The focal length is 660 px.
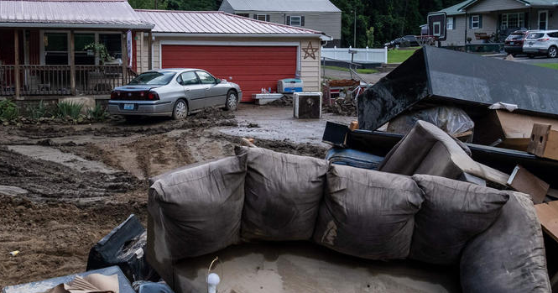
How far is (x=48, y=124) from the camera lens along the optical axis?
16327 mm

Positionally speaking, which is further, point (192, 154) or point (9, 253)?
point (192, 154)

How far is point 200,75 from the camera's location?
18062 millimetres

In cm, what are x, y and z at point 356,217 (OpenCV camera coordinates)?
(44, 41, 384)

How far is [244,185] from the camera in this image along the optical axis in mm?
3801

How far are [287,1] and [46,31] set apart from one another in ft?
104

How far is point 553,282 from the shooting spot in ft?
14.2

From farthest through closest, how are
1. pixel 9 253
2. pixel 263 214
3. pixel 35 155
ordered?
pixel 35 155, pixel 9 253, pixel 263 214

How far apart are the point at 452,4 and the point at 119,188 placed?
6581 cm

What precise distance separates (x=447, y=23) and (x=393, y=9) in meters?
19.3

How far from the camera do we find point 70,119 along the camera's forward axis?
16903mm

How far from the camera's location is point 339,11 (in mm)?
50604

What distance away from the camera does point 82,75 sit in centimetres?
1925

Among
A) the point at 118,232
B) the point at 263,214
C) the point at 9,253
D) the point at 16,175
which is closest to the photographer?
the point at 263,214

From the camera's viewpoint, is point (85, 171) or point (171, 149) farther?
point (171, 149)

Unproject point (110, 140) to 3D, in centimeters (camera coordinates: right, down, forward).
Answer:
(-364, -12, 1393)

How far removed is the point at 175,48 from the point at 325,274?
1823 cm

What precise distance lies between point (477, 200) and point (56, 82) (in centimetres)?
1666

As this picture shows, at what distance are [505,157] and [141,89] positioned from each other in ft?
39.7

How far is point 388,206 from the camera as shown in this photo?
385 cm

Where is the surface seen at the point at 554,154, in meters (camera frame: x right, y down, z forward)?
(2.05, 0.06, 5.11)

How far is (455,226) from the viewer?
3.90 m

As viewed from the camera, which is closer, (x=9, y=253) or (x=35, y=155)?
(x=9, y=253)
